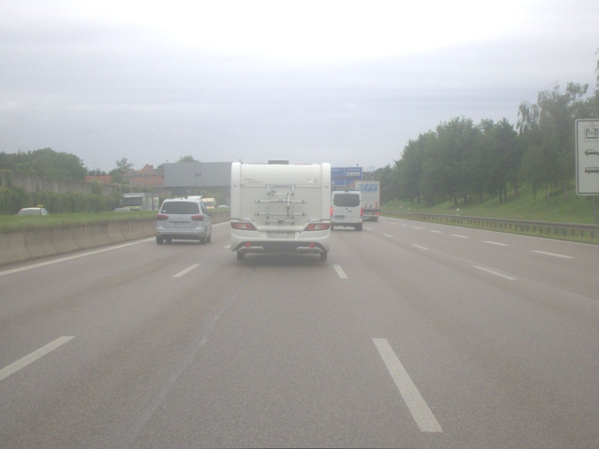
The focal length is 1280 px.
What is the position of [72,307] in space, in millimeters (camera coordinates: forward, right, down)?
(18247, -3225, 1173)

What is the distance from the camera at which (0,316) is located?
16.8 meters

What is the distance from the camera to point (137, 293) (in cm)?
2123

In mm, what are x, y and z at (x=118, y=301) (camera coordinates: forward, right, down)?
(19365, -2732, 1160)

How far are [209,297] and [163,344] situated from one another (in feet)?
22.2

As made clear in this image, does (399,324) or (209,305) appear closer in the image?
(399,324)

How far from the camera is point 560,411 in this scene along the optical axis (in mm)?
9535

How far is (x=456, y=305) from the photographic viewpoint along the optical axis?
19414 millimetres

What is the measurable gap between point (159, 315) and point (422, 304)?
4282 mm

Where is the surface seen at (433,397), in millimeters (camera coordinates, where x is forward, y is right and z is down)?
(10166, 1062, 1367)

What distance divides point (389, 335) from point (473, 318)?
233cm

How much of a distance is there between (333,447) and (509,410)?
197cm

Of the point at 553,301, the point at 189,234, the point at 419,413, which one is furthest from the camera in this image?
the point at 189,234

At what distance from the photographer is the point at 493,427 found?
29.4 ft

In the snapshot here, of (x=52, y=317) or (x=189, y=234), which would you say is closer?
(x=52, y=317)

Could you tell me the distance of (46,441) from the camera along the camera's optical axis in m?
8.17

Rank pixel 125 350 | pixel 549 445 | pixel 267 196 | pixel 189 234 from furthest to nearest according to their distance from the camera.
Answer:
1. pixel 189 234
2. pixel 267 196
3. pixel 125 350
4. pixel 549 445

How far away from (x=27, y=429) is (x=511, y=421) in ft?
11.1

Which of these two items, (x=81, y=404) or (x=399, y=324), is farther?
(x=399, y=324)

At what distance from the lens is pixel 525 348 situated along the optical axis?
13.8 metres

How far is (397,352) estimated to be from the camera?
13.3 meters

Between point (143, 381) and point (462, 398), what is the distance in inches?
110

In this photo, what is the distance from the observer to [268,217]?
30.1 m
